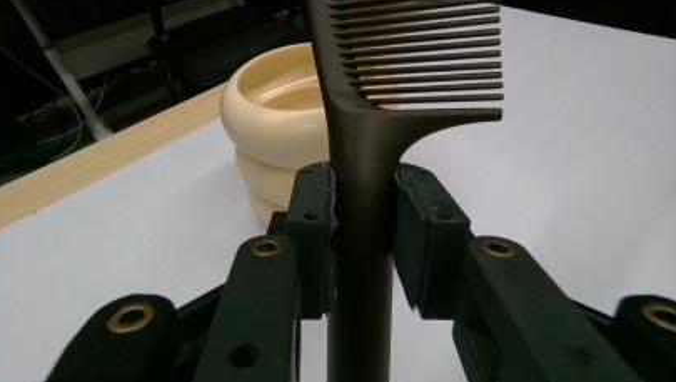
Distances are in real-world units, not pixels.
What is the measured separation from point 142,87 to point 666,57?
194.7 centimetres

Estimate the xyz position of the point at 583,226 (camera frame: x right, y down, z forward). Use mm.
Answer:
(160, 23, 234)

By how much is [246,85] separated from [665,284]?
26.8 cm

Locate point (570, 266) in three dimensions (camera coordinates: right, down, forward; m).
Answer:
(0.138, 0.045, 0.213)

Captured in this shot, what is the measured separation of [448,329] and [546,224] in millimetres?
104

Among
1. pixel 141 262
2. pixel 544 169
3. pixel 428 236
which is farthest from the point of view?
pixel 544 169

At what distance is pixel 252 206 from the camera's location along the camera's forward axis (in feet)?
0.772

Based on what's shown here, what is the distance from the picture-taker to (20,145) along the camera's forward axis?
1.323 m

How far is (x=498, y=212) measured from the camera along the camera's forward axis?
247mm

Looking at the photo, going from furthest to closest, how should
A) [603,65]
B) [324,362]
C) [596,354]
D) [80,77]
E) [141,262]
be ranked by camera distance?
[80,77], [603,65], [141,262], [324,362], [596,354]

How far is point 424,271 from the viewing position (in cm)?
7.9

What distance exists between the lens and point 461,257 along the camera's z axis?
0.077 m

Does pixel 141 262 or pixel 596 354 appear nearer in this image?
pixel 596 354

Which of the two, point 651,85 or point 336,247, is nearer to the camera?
point 336,247

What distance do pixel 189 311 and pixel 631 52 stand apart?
516mm

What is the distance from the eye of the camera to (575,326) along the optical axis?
2.09 inches

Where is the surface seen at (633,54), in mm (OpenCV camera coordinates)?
(326, -151, 398)

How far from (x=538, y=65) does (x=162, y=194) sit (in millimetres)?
397

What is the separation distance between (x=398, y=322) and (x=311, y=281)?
13.3 centimetres

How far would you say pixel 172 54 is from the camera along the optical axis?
100.3 cm

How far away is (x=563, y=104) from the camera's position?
33.5 centimetres

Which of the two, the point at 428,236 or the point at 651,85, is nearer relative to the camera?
the point at 428,236

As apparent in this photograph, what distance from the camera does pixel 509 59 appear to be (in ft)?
1.333
